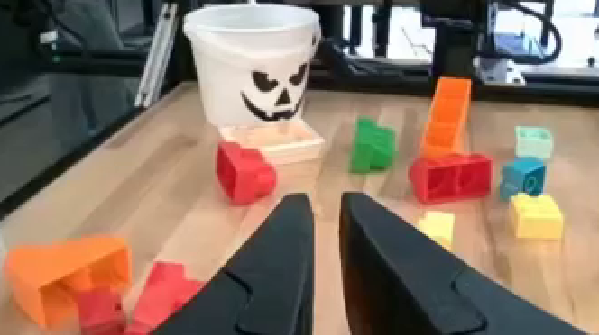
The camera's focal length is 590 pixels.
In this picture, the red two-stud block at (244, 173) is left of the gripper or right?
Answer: left
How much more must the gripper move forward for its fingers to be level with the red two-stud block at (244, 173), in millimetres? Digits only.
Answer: 342
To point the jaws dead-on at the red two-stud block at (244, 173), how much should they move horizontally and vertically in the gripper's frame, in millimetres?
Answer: 42 to the left and 150 down
